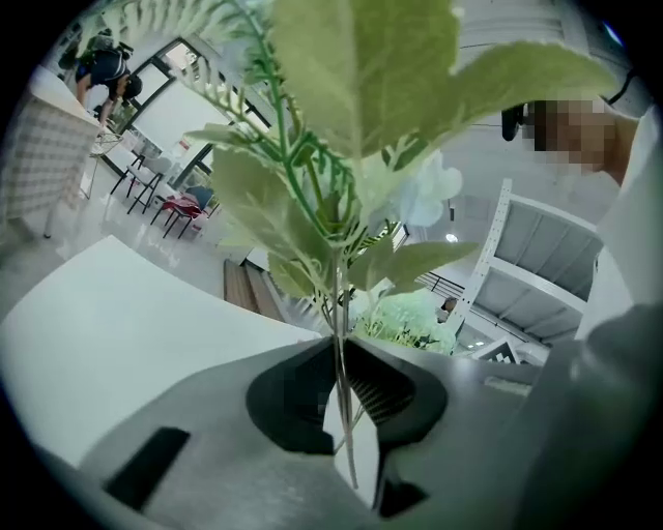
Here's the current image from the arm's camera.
Operator: Let me know the depth of the point at (199, 219). Roughly is fine. Tell me briefly.
Robot: Somewhere near 202 cm.
Operator: How far away from the viewer does the point at (211, 247) sit? Roughly is fine. Tell me briefly.
Robot: About 225 cm from the camera.
Operator: So how far is the point at (253, 322) from the point at (199, 219)? Roughly is fine. Tell me briefly.
Robot: Best guess: 270 cm.
Operator: camera to the point at (220, 262) distance pls
Roughly is fine. Tell me briefly.
Robot: Depth: 230 cm.
Operator: Report the depth value at the point at (249, 302). Roughly is fine. Tell me briefly.
Robot: Roughly 177 cm from the viewpoint.
Operator: Depth reading at the point at (253, 322)? Roughly is fine. Answer in a sentence.
Robot: The depth is 38 cm.
